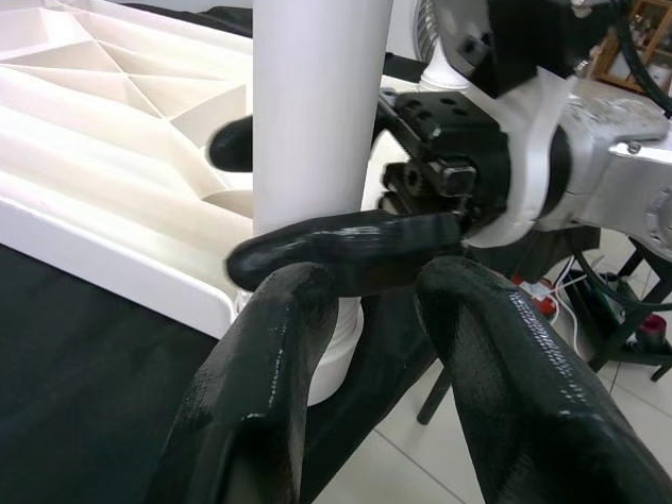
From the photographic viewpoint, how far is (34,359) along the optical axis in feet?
0.677

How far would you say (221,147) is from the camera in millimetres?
187

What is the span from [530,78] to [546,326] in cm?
10.4

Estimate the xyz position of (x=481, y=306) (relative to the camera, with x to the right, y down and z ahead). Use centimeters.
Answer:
(2.4, 0.9, 7.2)

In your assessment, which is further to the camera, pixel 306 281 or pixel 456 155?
pixel 456 155

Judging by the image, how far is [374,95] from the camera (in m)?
0.137

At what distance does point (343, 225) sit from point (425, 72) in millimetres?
323

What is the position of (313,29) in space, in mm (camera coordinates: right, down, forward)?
(-6, -60, 116)

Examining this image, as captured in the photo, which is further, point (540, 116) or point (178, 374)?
point (178, 374)

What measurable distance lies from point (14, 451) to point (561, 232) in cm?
28.8

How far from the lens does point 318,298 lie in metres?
0.090

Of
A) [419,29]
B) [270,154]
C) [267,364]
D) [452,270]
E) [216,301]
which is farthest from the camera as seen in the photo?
[419,29]

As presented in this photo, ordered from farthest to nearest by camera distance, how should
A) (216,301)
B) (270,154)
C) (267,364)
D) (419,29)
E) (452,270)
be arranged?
1. (419,29)
2. (216,301)
3. (270,154)
4. (452,270)
5. (267,364)

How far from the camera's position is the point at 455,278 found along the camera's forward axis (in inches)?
3.33

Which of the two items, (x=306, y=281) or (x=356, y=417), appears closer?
(x=306, y=281)

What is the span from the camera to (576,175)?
178mm

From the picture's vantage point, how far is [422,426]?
94.6 cm

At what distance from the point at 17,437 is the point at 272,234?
0.143 m

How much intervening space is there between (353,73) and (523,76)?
0.186 feet

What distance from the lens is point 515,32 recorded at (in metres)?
0.128

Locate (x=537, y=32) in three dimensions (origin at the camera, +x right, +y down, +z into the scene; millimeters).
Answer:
(59, -65, 126)

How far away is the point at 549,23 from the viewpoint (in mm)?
122

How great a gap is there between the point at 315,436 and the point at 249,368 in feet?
0.504
